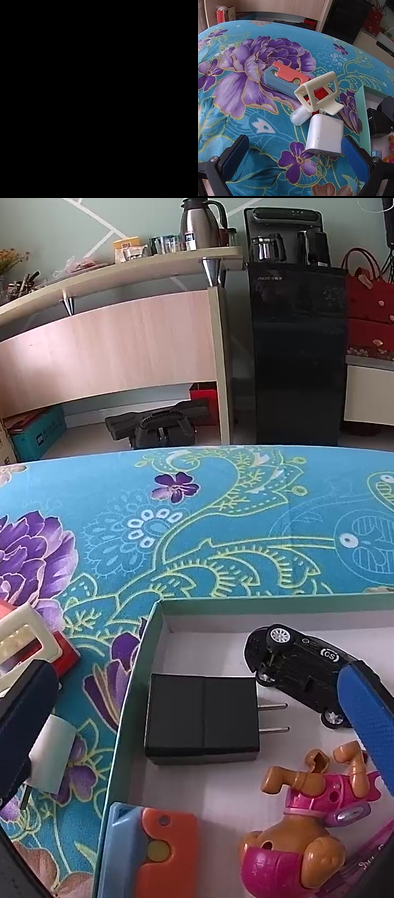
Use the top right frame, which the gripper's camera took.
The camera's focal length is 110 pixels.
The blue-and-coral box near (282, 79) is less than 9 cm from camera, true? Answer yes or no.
No.

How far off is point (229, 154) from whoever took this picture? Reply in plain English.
The estimated depth of point (229, 154) from the camera is 6.8 cm.

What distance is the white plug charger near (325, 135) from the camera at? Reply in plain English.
The z-distance from the camera to the white plug charger near (325, 135) is 11.1 cm.

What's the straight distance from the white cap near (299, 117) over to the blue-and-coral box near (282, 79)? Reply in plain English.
The blue-and-coral box near (282, 79) lies at a distance from the white cap near (299, 117) of about 5.9 cm.

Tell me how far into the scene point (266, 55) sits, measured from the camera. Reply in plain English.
The camera sees point (266, 55) at a depth of 20.2 cm.

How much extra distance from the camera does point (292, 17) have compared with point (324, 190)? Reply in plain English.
Point (292, 17) is farther from the camera than point (324, 190) by 109.7 cm.

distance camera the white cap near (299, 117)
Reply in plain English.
The white cap near (299, 117) sits 13.0 cm from the camera.

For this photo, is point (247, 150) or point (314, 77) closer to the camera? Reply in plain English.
Between point (247, 150) and point (314, 77), the lens is nearest to point (247, 150).

